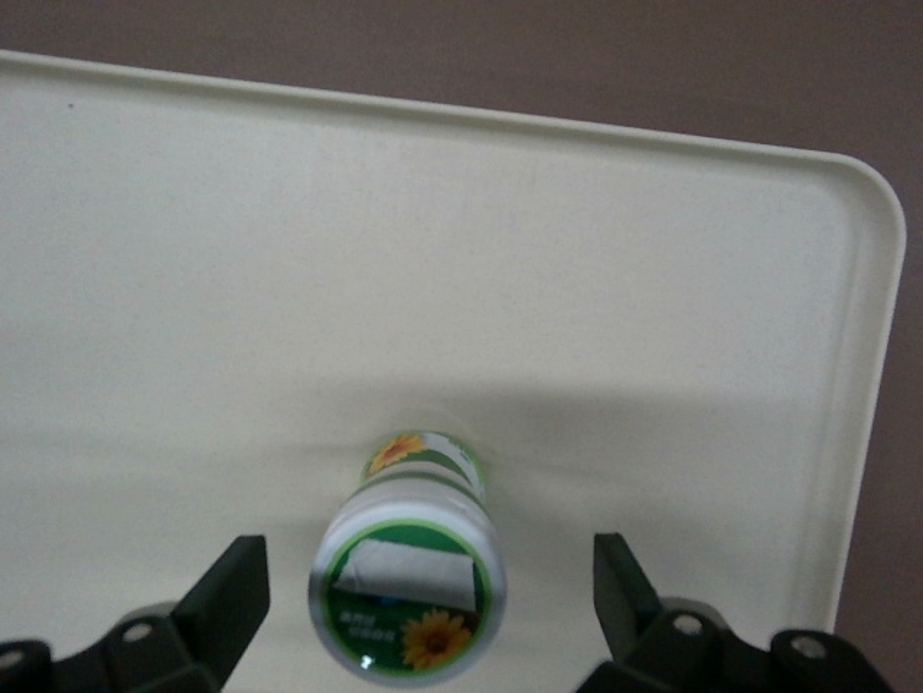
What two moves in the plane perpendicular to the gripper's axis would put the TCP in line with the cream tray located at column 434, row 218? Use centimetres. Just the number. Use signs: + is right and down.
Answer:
-0.4, -9.5
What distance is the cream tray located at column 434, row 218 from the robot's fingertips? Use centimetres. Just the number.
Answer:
12.4
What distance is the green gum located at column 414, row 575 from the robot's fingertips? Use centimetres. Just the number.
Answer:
1.2
